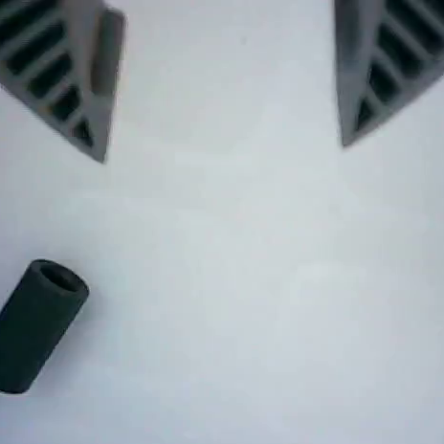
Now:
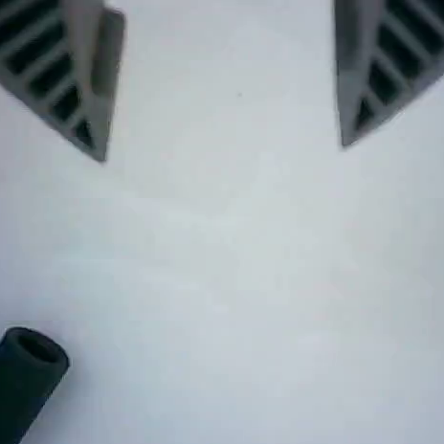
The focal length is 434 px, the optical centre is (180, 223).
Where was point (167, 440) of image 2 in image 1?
out of view
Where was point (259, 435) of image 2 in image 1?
out of view
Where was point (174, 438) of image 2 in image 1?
out of view
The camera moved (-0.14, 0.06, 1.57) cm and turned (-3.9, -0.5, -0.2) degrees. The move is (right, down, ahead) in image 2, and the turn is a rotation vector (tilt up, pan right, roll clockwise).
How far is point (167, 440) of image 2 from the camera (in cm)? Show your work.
Same point in image 1: out of view, so can't triangulate
Depth by eye ≈ 21.6 cm
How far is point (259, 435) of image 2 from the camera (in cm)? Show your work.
Same point in image 1: out of view, so can't triangulate
Depth by eye ≈ 21.9 cm
